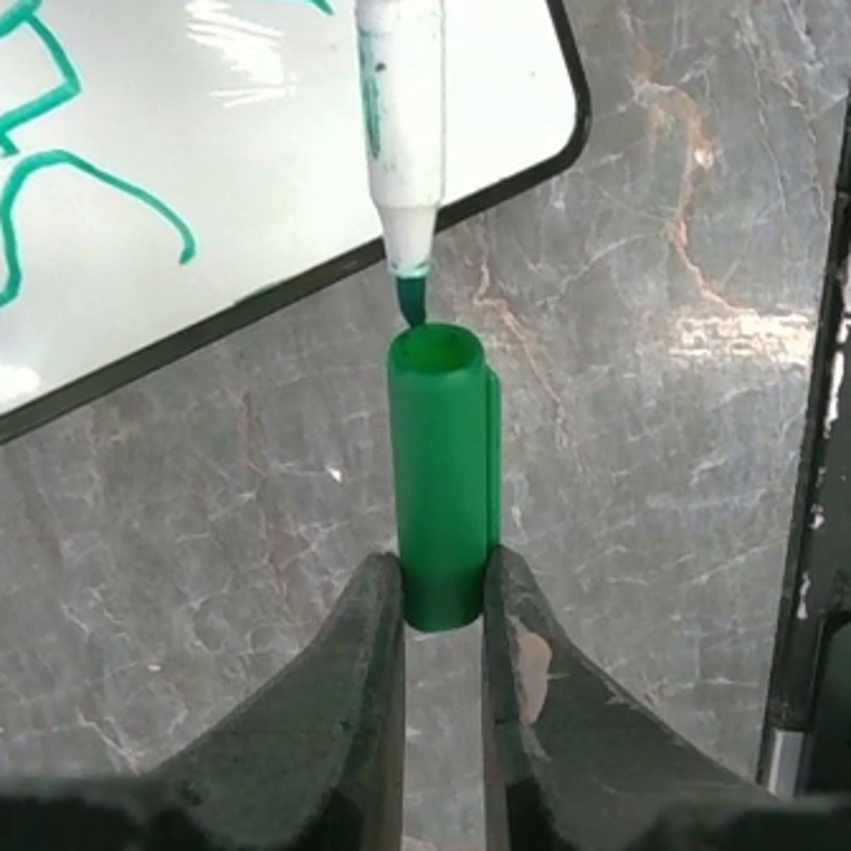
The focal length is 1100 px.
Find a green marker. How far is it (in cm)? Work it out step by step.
Position in the image: (444, 383)
Opposite edges: (396, 476), (500, 476)
Size in the image = 500 - 396 = 104 px
Actual size ≈ 1.2 cm
Distance = focal length × actual size / size in the image = 1100 × 1.2 / 104 = 12.7 cm
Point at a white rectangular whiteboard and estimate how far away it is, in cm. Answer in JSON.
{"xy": [3, 21], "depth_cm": 22.1}
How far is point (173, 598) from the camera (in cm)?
40.3
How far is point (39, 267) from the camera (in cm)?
22.8
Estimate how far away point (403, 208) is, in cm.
11.1
